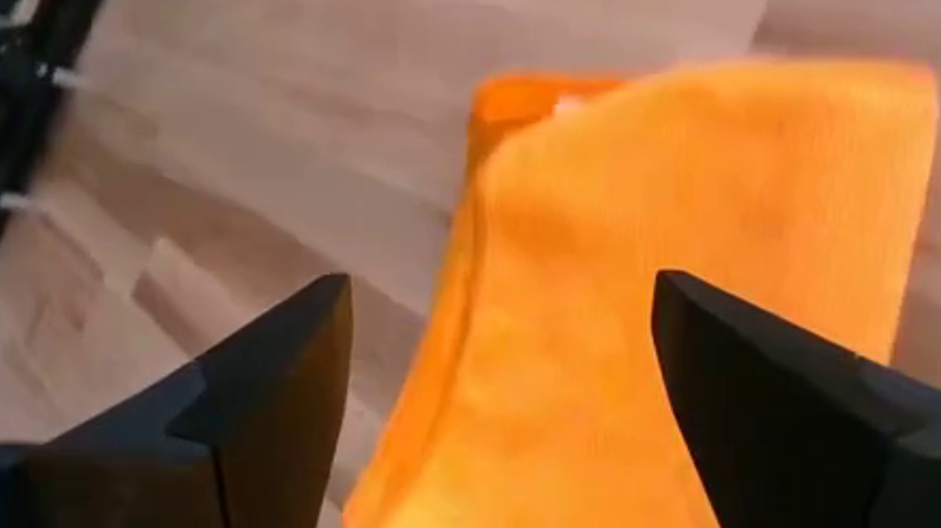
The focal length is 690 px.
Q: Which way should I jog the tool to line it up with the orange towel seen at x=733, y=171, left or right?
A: Right, that's it.
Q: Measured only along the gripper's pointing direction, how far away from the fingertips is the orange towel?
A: 11.0 centimetres in the pointing direction.
